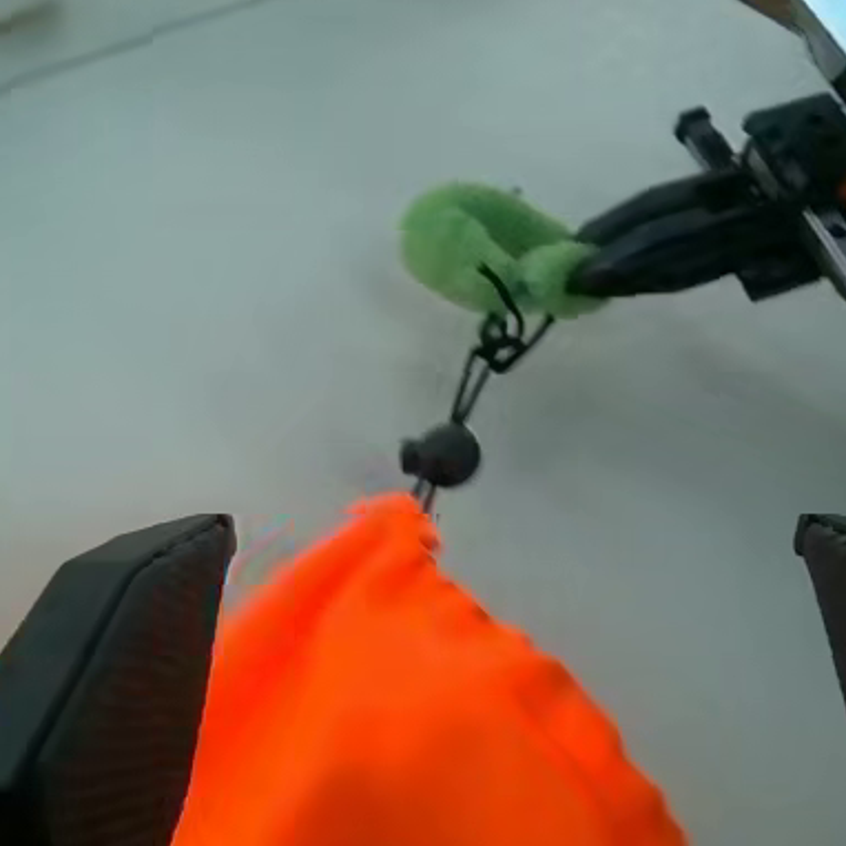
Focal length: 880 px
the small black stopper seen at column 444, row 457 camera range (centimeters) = 24.6
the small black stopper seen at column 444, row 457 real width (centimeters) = 2.2
